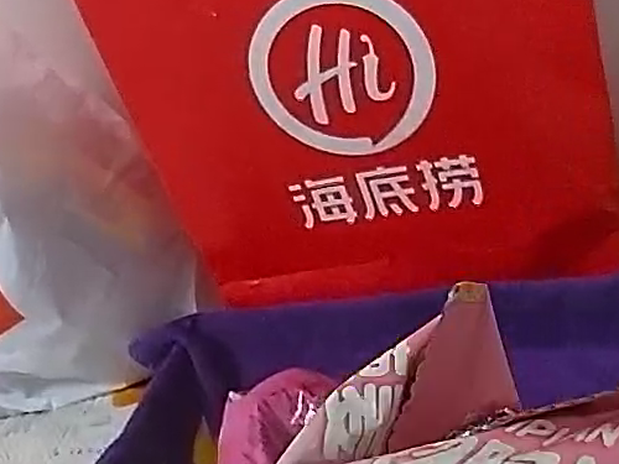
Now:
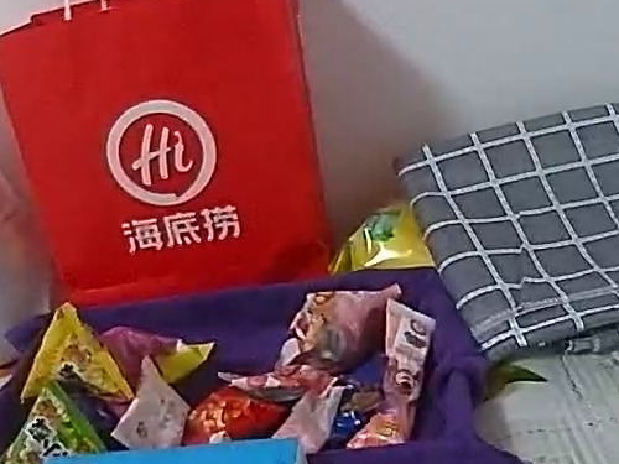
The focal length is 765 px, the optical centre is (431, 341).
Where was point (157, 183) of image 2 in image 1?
[340, 121]
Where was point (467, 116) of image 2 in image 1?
out of view
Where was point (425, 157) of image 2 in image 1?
out of view
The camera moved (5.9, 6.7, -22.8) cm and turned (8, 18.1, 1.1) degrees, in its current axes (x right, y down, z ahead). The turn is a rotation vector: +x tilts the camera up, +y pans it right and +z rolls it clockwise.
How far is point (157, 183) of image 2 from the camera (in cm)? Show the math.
Same point in image 1: (340, 121)
Lens distortion: too large to triangulate
Depth ≈ 54.5 cm
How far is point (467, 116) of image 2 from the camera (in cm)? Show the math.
Same point in image 1: out of view, so can't triangulate
Depth ≈ 66.8 cm
